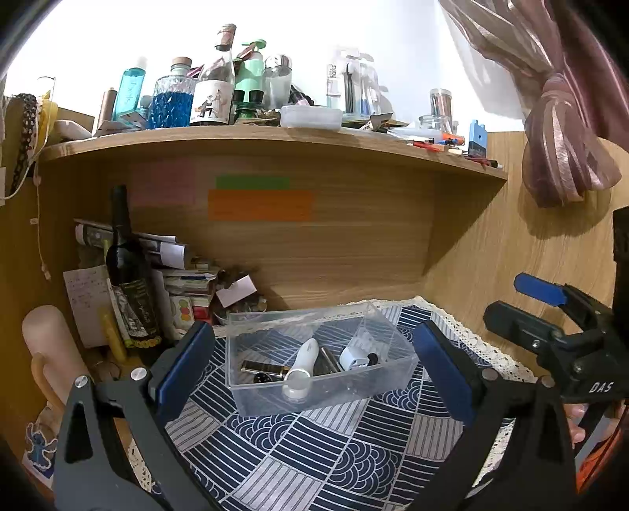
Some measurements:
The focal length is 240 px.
Input: Give me the depth of the dark wine bottle at 130,275. (in centimetres) Number only.
Output: 25.7
Input: What depth does the camera see the blue patterned cloth at 314,451 at (centimetres)? Number only.
Output: 21.3
Input: Which sits further from the lens, the spot at 425,408 or the spot at 328,68?
Output: spot at 328,68
Input: please estimate depth for the spot at 308,61
(in centimetres) Number only.
Output: 39.2
Input: What is the distance between the camera and the black cap at 373,359 (centimetres)? Number only.
Output: 36.3
